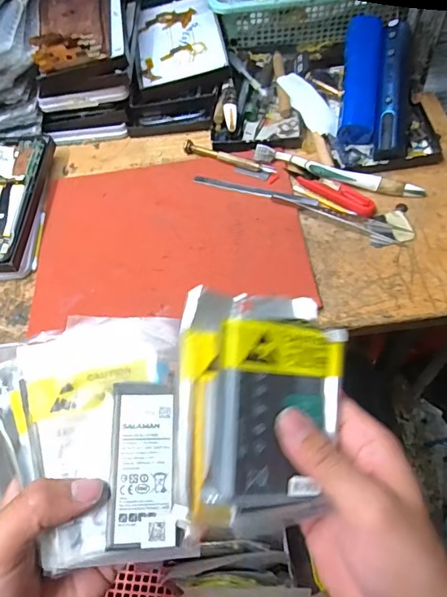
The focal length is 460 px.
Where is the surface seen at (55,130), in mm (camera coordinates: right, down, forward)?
(-187, -187, 518)

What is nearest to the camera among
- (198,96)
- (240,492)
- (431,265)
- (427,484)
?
(240,492)

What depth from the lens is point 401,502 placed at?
0.234 m

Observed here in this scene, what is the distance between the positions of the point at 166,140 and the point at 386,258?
272 millimetres

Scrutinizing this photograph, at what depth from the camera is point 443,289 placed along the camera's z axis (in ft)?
1.277

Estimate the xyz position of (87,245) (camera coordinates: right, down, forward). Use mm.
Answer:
(-130, -51, 445)

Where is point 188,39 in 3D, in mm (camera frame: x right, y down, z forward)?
(-41, -298, 535)

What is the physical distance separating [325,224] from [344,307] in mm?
90

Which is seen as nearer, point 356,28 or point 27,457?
point 27,457

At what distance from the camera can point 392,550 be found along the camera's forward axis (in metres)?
0.219

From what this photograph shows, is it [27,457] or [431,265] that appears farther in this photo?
[431,265]

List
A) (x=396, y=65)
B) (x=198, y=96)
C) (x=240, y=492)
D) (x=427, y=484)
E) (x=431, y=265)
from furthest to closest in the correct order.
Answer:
1. (x=427, y=484)
2. (x=198, y=96)
3. (x=396, y=65)
4. (x=431, y=265)
5. (x=240, y=492)

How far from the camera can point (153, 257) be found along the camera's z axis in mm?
432

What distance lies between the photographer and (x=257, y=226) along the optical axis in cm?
43.9

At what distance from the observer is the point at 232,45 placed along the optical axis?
1.822 feet

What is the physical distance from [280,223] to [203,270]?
87 mm

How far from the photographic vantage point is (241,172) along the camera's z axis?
47.3cm

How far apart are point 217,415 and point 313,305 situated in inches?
3.74

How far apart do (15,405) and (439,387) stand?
0.748 meters

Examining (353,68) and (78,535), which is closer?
(78,535)

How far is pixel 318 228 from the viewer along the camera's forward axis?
1.430 feet

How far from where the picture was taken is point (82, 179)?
0.496 metres

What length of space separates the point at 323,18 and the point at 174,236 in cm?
31.9
